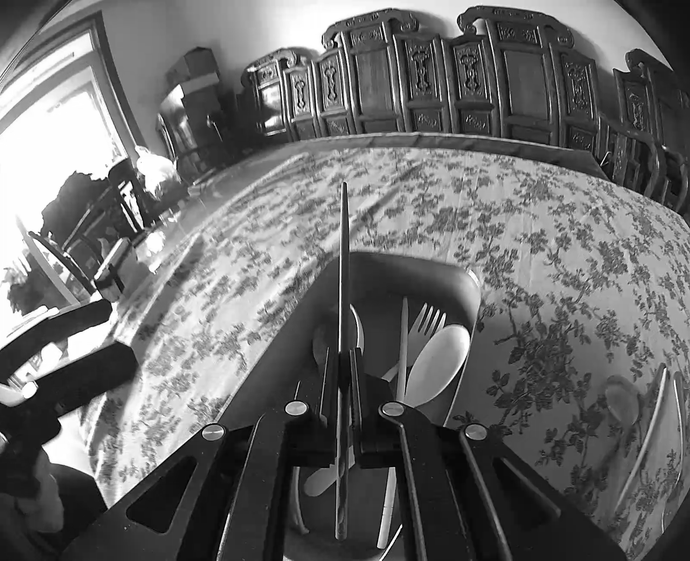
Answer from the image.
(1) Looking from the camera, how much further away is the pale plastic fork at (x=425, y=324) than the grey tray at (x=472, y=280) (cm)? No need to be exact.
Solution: The extra depth of the pale plastic fork at (x=425, y=324) over the grey tray at (x=472, y=280) is 3 centimeters.
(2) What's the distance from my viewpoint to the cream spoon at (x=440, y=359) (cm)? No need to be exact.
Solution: Measured from the camera, the cream spoon at (x=440, y=359) is 17 centimeters away.
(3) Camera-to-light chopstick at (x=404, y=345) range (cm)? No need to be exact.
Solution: The camera is separated from the light chopstick at (x=404, y=345) by 19 centimeters.
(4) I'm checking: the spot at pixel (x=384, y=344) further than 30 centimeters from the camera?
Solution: Nope
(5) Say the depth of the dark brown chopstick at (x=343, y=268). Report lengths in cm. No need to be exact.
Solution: The dark brown chopstick at (x=343, y=268) appears at a camera distance of 14 centimeters.
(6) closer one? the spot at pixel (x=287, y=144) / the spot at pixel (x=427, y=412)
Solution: Checking the spot at pixel (x=287, y=144) against the spot at pixel (x=427, y=412), the one with less depth is the spot at pixel (x=427, y=412).
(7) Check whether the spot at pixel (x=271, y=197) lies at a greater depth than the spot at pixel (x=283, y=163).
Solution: Nope
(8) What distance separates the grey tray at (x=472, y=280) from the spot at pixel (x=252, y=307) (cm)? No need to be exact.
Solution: A string stretched from the grey tray at (x=472, y=280) to the spot at pixel (x=252, y=307) would measure 22 centimeters.
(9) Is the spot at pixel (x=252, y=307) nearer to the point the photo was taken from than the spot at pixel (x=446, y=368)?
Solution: Nope
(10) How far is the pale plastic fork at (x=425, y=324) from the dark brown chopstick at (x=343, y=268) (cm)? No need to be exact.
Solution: The straight-line distance between the pale plastic fork at (x=425, y=324) and the dark brown chopstick at (x=343, y=268) is 8 centimeters.
